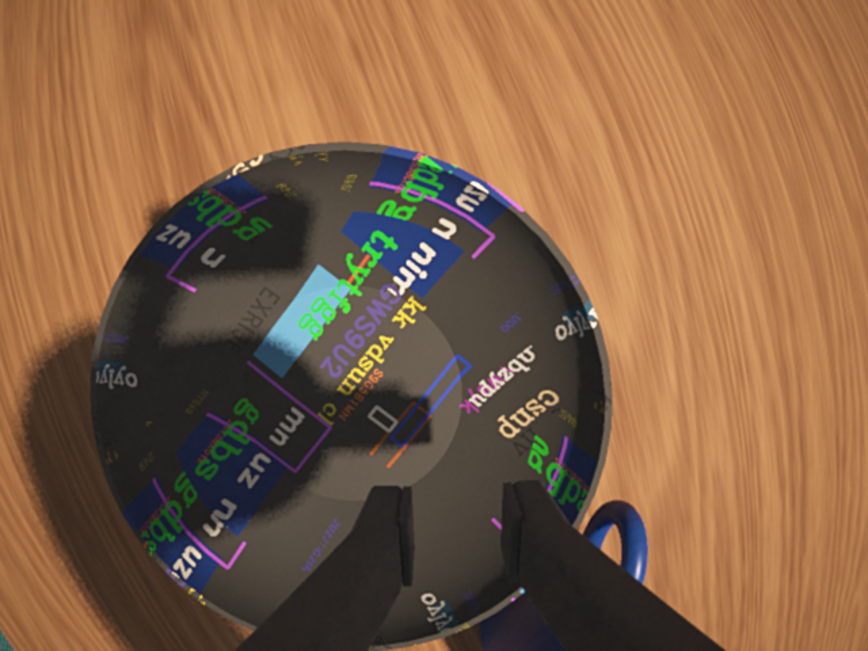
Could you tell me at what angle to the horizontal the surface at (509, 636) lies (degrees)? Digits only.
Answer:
90
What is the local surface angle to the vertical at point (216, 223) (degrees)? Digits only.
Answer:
31
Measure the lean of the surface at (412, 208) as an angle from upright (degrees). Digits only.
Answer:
39
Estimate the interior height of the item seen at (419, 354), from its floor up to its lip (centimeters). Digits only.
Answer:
5
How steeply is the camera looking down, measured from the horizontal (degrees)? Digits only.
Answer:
83
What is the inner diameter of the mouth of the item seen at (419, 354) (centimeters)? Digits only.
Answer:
16
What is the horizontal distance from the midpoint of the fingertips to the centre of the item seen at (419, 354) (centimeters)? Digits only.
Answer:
3
